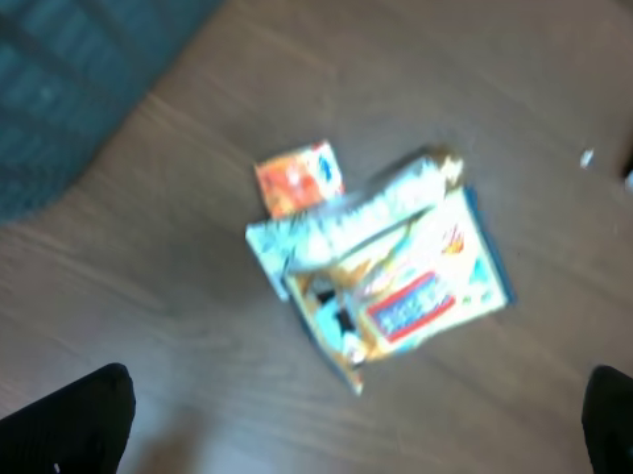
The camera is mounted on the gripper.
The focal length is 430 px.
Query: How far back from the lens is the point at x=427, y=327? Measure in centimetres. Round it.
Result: 40 cm
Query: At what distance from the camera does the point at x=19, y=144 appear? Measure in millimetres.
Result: 276 mm
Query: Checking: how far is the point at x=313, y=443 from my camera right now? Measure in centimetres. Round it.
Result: 44 cm
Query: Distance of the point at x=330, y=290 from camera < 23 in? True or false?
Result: true
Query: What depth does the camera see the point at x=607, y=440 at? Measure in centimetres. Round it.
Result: 8 cm
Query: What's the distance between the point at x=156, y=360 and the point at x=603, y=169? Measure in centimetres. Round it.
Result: 52 cm
